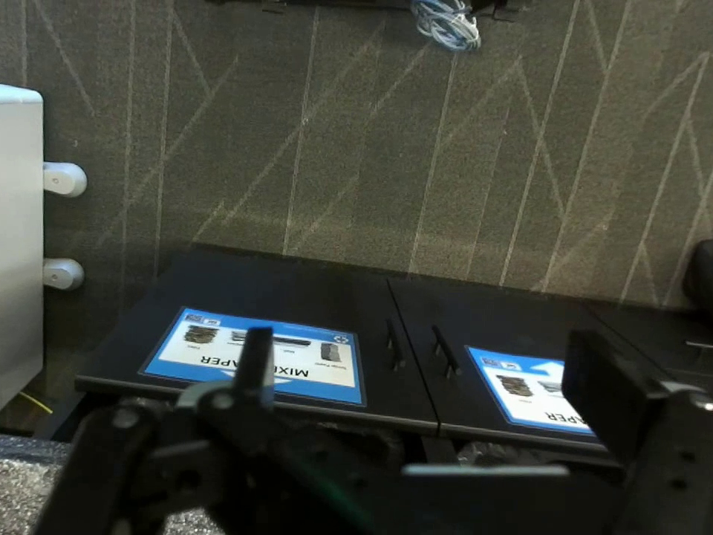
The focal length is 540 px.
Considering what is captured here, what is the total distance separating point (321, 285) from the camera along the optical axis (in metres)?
1.072

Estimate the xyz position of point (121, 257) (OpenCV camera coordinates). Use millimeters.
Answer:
(-571, -24, 1285)

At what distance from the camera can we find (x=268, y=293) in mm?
991

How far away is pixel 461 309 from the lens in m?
1.071

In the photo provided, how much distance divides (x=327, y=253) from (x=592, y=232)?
61.2 centimetres

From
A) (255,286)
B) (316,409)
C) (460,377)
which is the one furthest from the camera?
(255,286)

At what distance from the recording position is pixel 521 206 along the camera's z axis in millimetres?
1270

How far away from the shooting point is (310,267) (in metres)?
1.177

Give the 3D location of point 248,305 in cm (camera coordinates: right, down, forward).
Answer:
(-18.6, 6.4, 92.2)

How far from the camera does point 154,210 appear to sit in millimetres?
1250

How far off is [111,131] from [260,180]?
0.349 metres

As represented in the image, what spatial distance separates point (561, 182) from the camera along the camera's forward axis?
1.258m

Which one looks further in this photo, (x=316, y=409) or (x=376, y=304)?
(x=376, y=304)

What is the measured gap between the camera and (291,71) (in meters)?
1.166

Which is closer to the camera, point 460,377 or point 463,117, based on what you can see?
point 460,377

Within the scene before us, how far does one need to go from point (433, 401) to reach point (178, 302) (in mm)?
442

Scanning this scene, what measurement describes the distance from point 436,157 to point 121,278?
2.643 feet

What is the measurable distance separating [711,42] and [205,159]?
3.597 feet

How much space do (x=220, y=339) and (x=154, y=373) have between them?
131 mm

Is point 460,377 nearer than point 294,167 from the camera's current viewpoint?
Yes

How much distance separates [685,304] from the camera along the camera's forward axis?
1368 mm

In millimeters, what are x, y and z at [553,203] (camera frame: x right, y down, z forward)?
(445, -144, 1273)

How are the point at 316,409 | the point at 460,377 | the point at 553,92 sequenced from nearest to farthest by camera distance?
the point at 316,409, the point at 460,377, the point at 553,92
